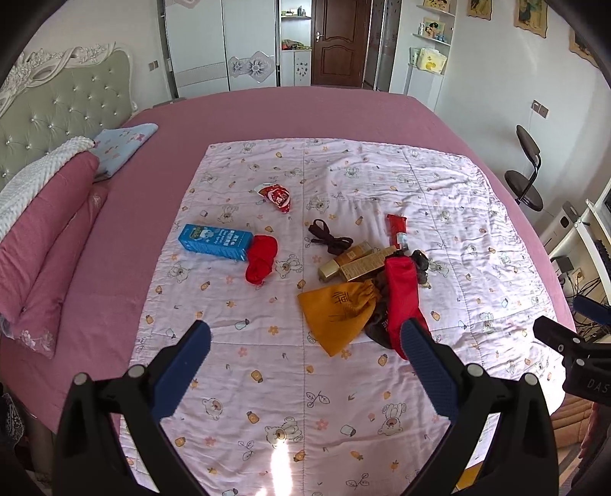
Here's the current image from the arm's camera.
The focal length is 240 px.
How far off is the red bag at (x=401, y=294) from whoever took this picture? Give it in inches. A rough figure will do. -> 15 inches
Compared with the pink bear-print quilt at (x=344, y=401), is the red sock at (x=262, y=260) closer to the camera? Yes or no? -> No
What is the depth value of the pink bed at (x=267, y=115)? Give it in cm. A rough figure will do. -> 94 centimetres
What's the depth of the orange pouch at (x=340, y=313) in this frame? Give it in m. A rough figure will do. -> 0.40 metres
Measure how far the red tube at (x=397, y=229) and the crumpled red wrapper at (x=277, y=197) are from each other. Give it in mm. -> 298 millimetres
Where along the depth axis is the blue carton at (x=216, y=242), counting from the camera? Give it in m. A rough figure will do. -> 0.46 metres
